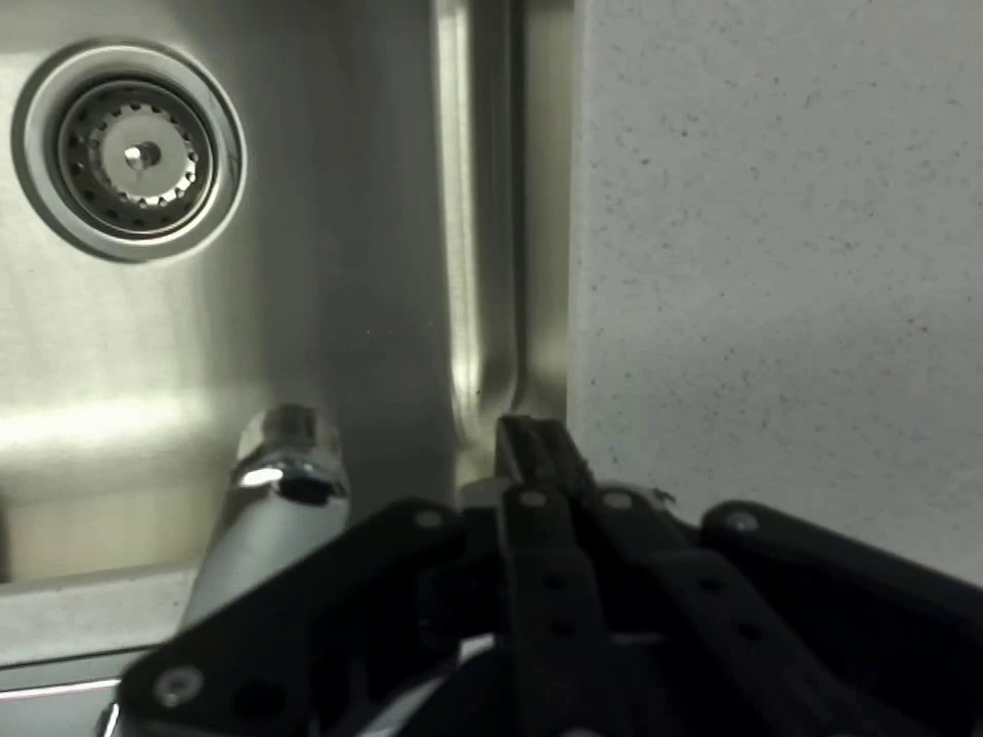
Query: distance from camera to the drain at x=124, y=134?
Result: Approximately 418 millimetres
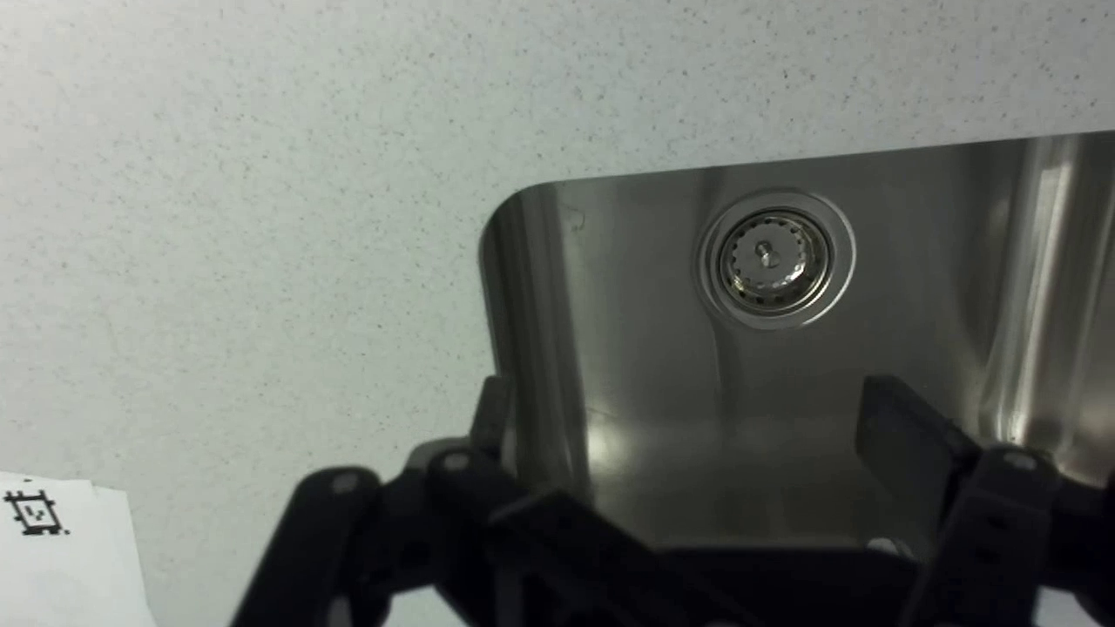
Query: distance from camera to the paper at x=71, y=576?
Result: Approximately 489 millimetres
